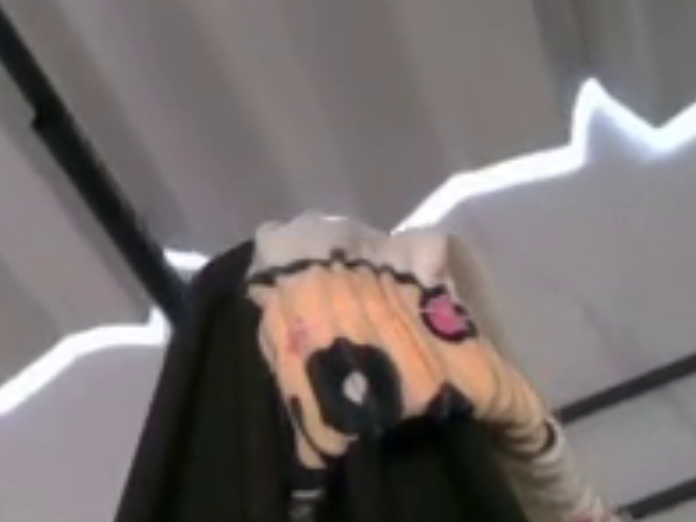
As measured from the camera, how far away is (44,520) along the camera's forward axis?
4.797ft

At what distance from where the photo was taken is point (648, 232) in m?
1.501

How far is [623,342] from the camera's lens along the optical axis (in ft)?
4.664

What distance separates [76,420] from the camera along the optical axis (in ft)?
5.048

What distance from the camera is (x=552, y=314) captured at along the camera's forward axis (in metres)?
1.468

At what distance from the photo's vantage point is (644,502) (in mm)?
1289

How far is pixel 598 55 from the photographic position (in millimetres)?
1502

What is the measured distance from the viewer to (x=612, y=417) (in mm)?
1370
